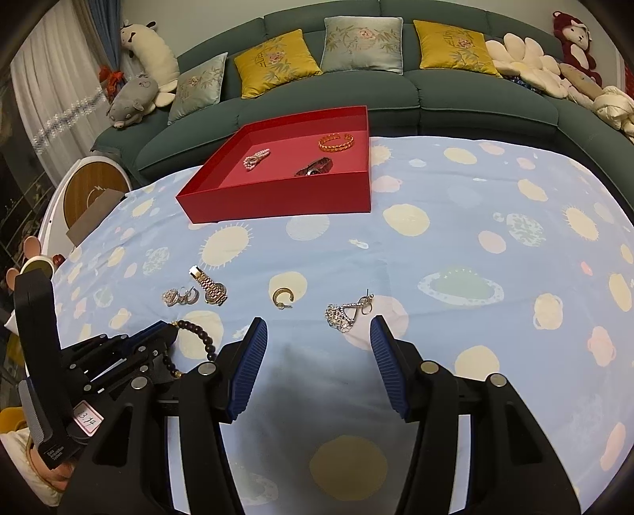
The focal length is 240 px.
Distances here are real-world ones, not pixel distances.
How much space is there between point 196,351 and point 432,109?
931 mm

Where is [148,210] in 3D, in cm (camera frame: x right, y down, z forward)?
(-33.0, -9.2, 38.9)

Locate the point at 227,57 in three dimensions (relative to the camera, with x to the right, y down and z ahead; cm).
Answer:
(-54.7, -121.8, 103.6)

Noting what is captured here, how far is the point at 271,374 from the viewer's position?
15.8 centimetres

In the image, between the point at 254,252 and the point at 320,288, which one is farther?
the point at 254,252

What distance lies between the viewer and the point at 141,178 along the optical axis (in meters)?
1.074

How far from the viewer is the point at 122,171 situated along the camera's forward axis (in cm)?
97.0

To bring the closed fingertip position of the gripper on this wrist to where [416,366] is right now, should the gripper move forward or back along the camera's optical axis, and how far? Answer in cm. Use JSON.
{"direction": "back", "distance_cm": 5.1}

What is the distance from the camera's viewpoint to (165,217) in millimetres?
347

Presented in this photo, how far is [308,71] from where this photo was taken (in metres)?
0.940

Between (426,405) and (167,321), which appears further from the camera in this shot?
(167,321)

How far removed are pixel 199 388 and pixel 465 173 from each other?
1.107 ft

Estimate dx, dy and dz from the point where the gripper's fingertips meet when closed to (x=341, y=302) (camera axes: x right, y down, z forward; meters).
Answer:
(0.017, -0.002, 0.057)

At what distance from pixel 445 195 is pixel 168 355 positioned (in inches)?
12.91

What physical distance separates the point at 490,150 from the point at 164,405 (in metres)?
0.456

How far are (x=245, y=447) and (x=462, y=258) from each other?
22.6cm

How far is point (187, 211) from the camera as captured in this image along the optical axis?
11.33 inches

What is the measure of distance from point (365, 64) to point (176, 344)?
1.265 metres

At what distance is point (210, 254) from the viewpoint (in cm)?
25.6

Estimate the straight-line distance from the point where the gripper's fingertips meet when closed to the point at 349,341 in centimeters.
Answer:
4.7

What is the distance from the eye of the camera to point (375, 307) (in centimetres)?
17.7

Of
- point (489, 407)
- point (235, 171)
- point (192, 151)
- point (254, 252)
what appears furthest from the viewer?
point (192, 151)

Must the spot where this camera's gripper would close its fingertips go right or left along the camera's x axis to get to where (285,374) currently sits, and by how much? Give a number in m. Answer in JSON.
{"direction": "left", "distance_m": 0.023}

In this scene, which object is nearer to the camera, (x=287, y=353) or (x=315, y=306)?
(x=287, y=353)

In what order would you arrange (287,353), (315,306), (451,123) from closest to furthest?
(287,353) → (315,306) → (451,123)

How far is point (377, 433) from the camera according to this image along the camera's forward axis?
0.118 metres

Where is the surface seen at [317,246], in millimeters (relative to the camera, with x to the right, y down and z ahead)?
(0, -10, 230)
